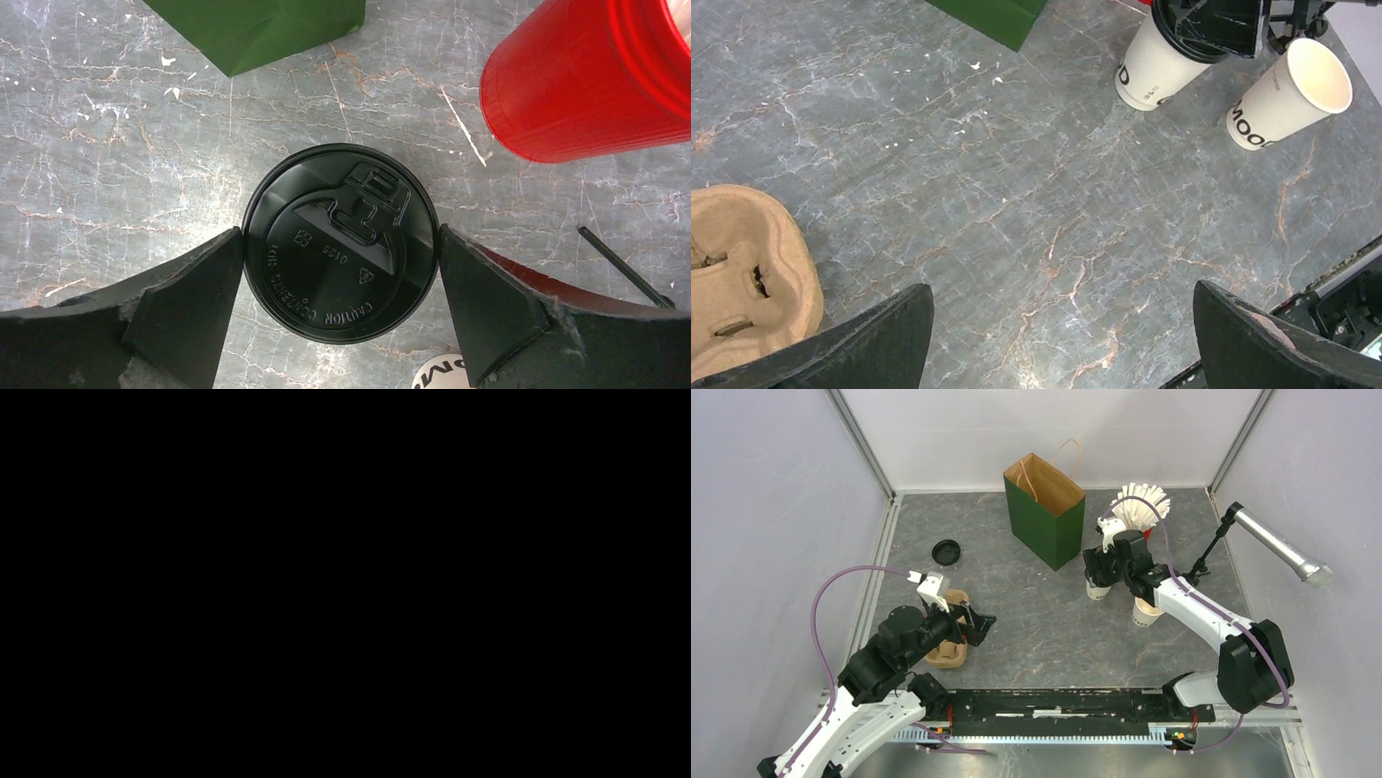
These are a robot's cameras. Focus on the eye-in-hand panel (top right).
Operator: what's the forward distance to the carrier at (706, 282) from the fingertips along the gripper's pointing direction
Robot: 78 mm
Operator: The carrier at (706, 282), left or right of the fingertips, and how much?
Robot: 225 mm left
